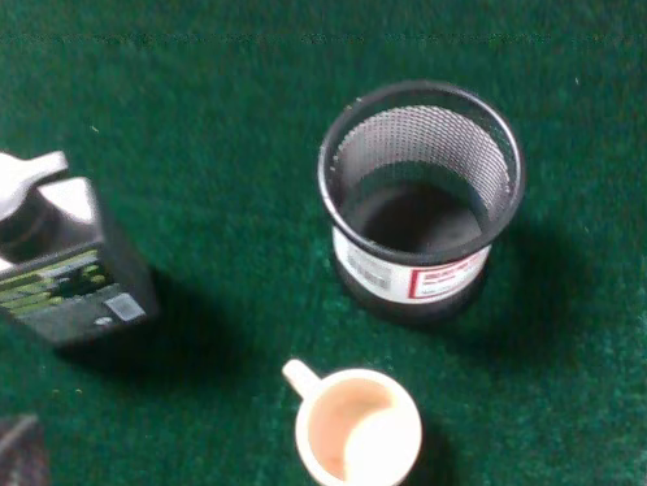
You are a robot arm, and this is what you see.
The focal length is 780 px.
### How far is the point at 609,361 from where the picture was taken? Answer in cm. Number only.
39.9

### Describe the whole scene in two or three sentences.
Several items stand on a dark green, carpet-like surface, seen from above. A black mesh container with a white and red label is near the centre right, a pale mug with a handle is below it, and a dark bottle with a grey top and a green-patterned label is at the left. Part of a dark object shows in the bottom-left corner.

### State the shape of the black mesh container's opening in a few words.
Round, like a circle

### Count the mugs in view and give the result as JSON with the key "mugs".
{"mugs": 1}

